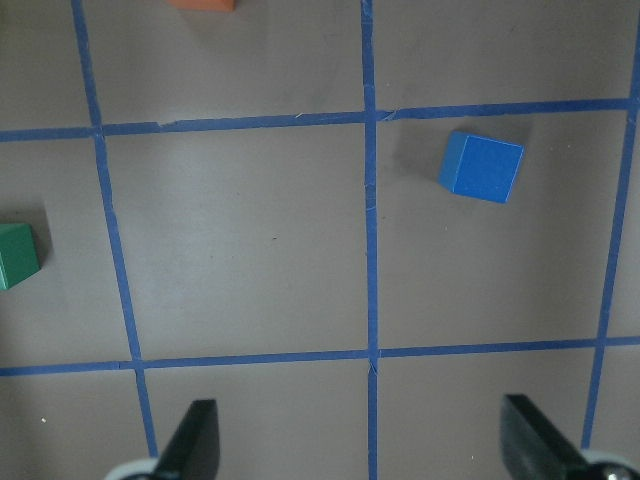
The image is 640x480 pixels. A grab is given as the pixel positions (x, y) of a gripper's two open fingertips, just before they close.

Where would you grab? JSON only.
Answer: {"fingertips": [[431, 151], [518, 176]]}

